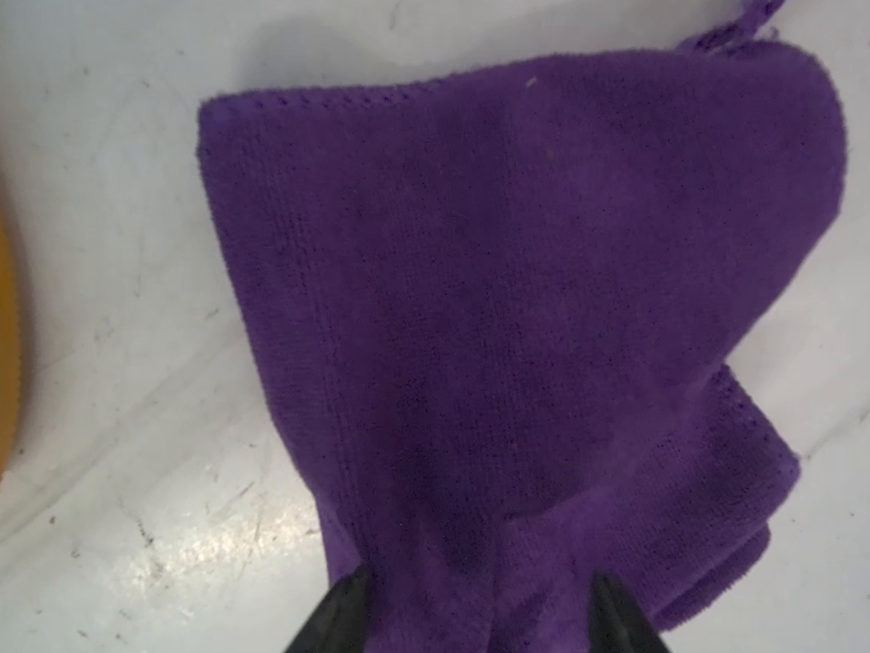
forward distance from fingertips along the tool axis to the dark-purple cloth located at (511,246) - 0.029 m.
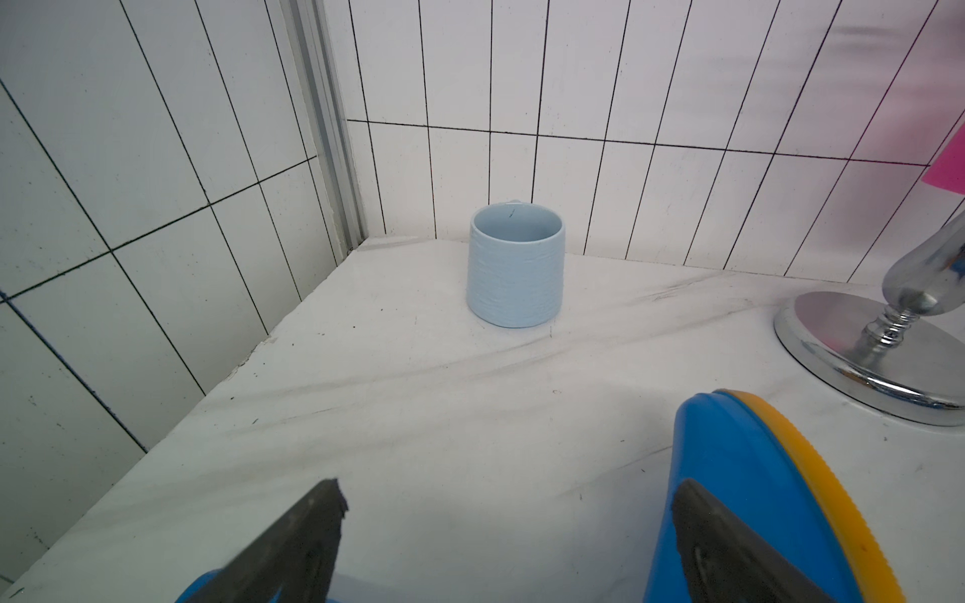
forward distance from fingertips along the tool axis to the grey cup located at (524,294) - 0.226 m.
